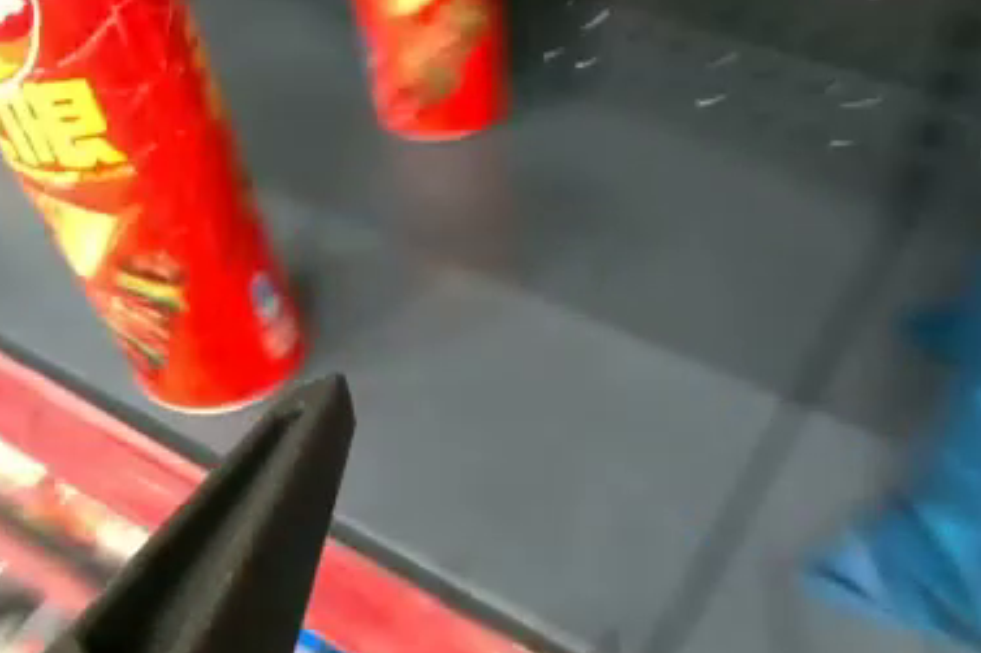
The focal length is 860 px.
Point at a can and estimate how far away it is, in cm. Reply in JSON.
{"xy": [63, 40], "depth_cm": 21.3}
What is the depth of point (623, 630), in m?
0.282
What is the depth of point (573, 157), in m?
0.436
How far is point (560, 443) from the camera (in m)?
0.327
